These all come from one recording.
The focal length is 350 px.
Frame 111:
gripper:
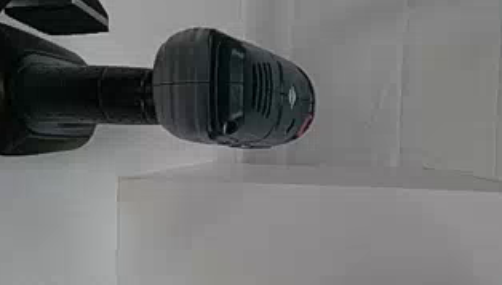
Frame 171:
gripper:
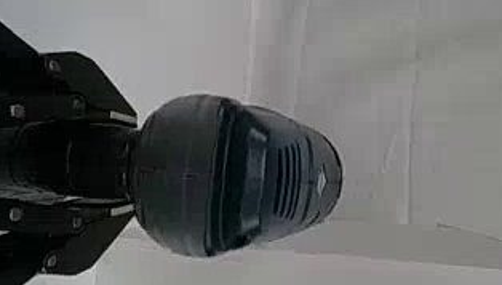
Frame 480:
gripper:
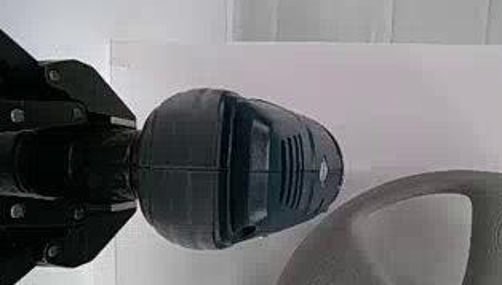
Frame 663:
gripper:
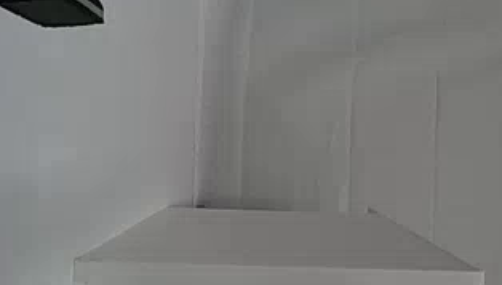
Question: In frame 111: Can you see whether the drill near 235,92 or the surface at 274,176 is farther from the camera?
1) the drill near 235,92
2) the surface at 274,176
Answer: 2

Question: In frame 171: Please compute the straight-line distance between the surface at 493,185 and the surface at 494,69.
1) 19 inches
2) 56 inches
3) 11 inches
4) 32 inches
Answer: 3

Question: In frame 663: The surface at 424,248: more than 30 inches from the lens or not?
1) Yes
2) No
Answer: 2

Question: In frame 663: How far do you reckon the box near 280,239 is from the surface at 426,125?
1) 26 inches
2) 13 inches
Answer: 1

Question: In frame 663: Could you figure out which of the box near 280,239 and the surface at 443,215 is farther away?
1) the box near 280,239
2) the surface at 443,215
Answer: 2

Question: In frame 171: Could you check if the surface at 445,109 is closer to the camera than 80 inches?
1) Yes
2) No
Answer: 1

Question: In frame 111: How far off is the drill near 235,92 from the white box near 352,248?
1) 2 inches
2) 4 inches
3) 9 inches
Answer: 3

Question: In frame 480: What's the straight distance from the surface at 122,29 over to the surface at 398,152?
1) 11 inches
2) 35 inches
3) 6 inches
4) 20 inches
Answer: 1

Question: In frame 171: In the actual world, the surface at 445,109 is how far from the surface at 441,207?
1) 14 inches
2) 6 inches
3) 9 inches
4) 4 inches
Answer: 3

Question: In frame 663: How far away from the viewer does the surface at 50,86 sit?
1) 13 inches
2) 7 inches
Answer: 1

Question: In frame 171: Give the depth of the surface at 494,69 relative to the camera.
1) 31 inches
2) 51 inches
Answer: 1

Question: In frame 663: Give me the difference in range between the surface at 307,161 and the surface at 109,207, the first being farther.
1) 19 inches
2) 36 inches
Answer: 1

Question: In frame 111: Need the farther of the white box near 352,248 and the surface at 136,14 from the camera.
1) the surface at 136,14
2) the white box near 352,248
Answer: 1

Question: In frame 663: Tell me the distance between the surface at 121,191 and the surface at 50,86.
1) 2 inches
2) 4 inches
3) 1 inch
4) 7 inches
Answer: 4

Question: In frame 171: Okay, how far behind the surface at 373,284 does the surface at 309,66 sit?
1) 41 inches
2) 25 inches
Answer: 2

